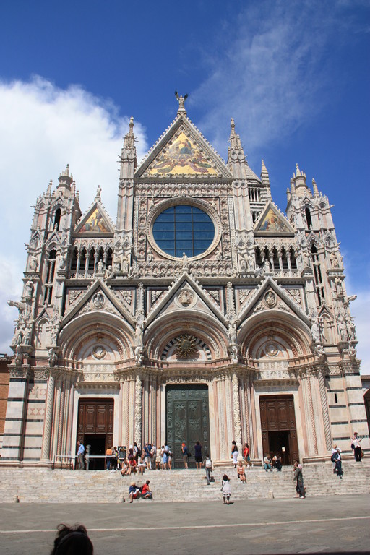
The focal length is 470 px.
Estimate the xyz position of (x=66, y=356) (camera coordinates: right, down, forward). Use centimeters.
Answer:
(-565, 376, 2228)

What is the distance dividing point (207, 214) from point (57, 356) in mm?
11427

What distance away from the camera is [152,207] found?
26.5 m

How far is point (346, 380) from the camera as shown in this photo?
872 inches

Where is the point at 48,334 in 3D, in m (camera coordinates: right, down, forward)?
(-6.61, 2.77, 22.64)

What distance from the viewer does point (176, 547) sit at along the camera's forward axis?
7.08 m

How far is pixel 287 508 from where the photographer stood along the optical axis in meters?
11.9

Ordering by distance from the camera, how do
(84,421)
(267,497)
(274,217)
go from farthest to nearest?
(274,217)
(84,421)
(267,497)

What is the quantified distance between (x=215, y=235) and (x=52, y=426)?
12.8 m

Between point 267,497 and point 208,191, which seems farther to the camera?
point 208,191

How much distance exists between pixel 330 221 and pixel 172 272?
9505 millimetres

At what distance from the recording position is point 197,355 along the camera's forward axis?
2325 centimetres

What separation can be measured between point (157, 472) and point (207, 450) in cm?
448

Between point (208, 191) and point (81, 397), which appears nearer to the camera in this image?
point (81, 397)

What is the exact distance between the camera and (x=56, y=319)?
22484 mm

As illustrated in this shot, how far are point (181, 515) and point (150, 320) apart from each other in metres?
12.3

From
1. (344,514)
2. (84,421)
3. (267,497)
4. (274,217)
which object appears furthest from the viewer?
(274,217)

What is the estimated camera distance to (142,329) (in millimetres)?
22250

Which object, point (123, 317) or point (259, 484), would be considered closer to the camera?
point (259, 484)

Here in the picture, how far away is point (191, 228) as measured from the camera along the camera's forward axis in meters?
26.5

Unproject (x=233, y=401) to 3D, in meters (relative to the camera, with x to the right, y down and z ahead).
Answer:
(2.20, 5.68, 21.50)

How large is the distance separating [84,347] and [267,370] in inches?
356

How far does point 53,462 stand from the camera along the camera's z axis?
66.6 ft
